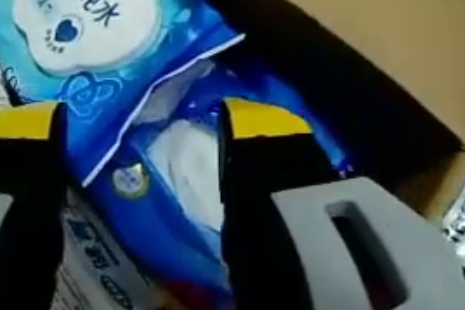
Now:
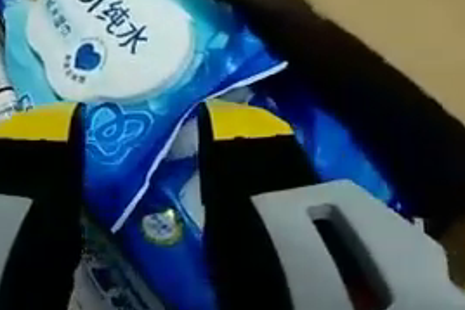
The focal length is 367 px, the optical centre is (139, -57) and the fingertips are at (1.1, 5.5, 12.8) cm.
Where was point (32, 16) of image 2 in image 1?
out of view
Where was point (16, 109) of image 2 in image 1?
[0, 83]
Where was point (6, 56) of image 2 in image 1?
out of view
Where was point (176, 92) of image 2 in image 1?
[143, 61]
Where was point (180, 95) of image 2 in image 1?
[146, 63]
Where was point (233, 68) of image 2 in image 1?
[193, 38]
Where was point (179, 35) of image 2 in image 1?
[147, 11]
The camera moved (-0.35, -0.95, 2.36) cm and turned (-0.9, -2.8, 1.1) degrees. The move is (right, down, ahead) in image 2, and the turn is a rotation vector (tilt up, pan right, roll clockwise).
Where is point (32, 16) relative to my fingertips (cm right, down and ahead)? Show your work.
Same point in image 1: out of view, so can't triangulate
Depth by eye ≈ 20.6 cm
Right of the camera ≈ -6.3 cm
Down from the camera ≈ 4.3 cm
From the fingertips = (right, down, depth) − fingertips = (-6.3, 4.3, 20.6) − (1.1, 5.5, 12.8) = (-7.4, -1.2, 7.8) cm
Between the fingers? no
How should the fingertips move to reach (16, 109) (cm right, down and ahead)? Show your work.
Same point in image 1: (0, 83)
Lens distortion: too large to triangulate
Depth by eye ≈ 17.9 cm
Right of the camera ≈ -6.8 cm
Down from the camera ≈ 9.2 cm
From the fingertips = (right, down, depth) − fingertips = (-6.8, 9.2, 17.9) − (1.1, 5.5, 12.8) = (-7.9, 3.7, 5.1) cm
Between the fingers? no
